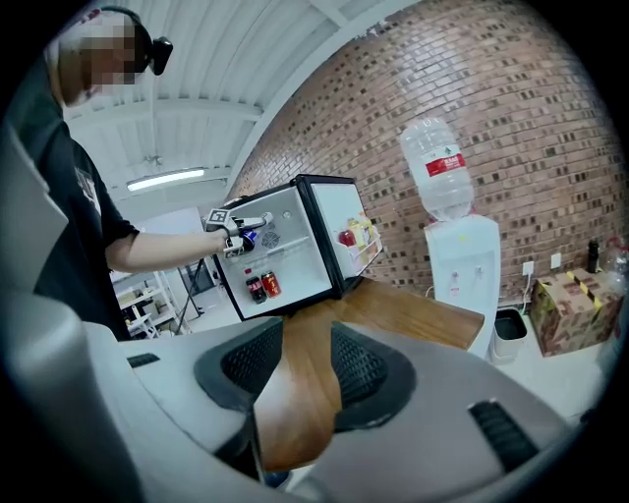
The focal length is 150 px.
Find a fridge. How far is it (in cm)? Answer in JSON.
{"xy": [313, 264], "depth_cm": 75.6}
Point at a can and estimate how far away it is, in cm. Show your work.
Pixel: (269, 282)
Edges: (265, 272), (275, 296)
Apparent span = sqrt((275 - 265)^2 + (296 - 272)^2) = 26 px
Real span: about 11.6 cm
Depth = focal length * real span / apparent span = 150 * 11.6 / 26 = 66.9 cm
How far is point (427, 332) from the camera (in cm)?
25.2
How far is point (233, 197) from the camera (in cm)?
293.9
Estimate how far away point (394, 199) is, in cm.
96.6
